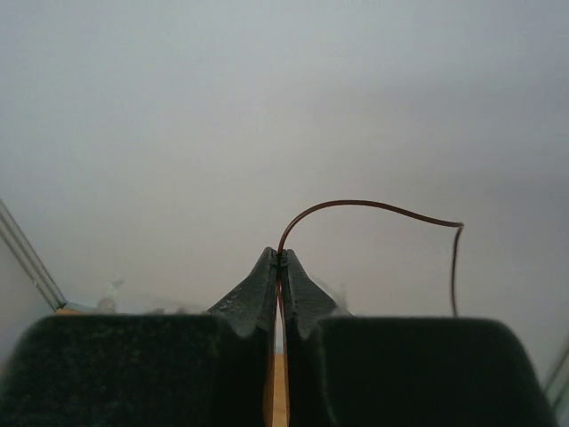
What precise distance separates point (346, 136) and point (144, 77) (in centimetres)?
31.9

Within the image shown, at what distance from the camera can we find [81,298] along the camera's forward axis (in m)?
0.965

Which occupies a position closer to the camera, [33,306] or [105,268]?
[105,268]

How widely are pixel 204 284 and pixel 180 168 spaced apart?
28.2 centimetres

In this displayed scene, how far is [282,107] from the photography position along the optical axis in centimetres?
48.7

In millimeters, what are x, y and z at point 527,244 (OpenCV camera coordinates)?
(353, 47, 492)

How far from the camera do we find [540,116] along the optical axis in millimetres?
402

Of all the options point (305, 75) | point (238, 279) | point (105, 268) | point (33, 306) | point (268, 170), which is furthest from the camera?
point (33, 306)

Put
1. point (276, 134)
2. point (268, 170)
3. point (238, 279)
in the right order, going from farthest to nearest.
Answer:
point (238, 279) → point (268, 170) → point (276, 134)

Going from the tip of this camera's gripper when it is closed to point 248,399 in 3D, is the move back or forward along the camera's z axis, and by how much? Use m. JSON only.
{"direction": "back", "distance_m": 0.095}

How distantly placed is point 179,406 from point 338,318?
1.7 centimetres

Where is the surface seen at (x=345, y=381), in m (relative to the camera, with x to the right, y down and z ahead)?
(0.006, 0.015, 0.031)

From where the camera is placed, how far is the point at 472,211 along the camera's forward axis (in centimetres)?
48.9

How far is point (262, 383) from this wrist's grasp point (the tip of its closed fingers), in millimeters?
91

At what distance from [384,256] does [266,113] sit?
0.985 feet

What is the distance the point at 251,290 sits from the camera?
97 millimetres

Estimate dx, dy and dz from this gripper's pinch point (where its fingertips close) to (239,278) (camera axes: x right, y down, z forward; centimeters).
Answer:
(-8.1, 12.0, 56.4)

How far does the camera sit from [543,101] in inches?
15.48

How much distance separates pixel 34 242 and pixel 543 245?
1083 millimetres

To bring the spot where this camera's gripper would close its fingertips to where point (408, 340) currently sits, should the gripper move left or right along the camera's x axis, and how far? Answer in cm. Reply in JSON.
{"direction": "right", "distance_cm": 1.9}

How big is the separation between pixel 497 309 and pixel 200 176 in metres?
0.546

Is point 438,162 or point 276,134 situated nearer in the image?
point 438,162

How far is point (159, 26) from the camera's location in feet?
1.561

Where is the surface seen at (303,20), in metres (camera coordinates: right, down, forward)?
(0.026, -0.233, 0.420)

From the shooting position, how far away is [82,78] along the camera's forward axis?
56.1 cm

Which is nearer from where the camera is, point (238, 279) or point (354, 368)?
point (354, 368)

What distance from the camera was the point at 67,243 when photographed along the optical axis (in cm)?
83.5
